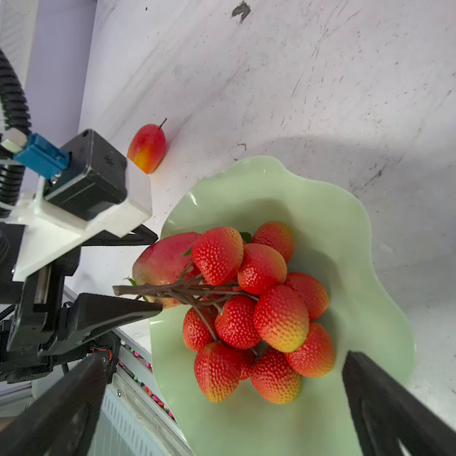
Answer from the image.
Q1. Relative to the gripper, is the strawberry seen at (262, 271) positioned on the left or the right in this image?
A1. Right.

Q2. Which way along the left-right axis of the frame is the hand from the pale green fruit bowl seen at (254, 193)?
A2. Left.

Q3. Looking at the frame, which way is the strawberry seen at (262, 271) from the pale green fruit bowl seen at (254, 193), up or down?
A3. Down.

